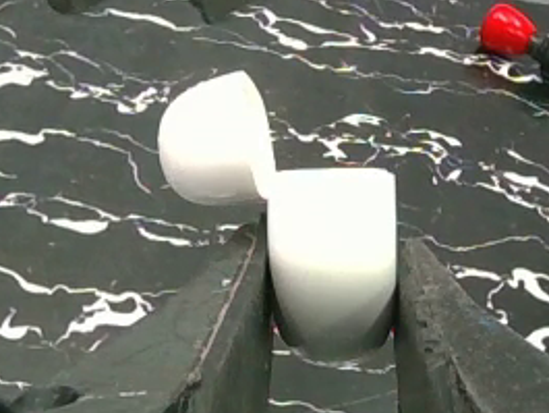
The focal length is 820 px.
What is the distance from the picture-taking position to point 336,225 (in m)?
0.121

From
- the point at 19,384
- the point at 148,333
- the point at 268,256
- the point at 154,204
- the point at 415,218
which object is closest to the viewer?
the point at 148,333

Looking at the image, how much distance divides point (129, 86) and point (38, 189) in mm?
105

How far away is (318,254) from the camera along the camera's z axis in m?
0.119

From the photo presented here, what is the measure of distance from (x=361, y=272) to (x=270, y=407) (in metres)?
0.254

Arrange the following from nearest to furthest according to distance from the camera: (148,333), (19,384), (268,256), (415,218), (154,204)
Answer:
(148,333) < (268,256) < (19,384) < (154,204) < (415,218)

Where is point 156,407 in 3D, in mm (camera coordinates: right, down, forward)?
(-10, 18, 74)

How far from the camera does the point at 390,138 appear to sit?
512 millimetres

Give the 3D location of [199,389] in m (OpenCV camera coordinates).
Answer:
(-0.007, 0.018, 0.082)

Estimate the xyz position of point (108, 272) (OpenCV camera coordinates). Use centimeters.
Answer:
(-7.8, 3.1, 39.8)

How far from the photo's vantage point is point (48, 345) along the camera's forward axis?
365 mm

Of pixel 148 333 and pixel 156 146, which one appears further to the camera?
pixel 156 146

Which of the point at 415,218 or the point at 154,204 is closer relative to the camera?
the point at 154,204

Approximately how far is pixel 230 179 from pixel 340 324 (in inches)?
1.11

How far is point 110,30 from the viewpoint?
1.779 feet

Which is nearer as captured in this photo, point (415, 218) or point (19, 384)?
point (19, 384)

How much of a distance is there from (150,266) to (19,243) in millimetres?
63

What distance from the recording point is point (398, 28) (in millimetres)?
614

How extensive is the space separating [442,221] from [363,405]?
13.9 cm

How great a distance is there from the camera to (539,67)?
0.590 meters

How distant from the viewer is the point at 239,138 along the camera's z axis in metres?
0.127

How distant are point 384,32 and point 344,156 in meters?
0.157

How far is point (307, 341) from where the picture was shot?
5.00 inches
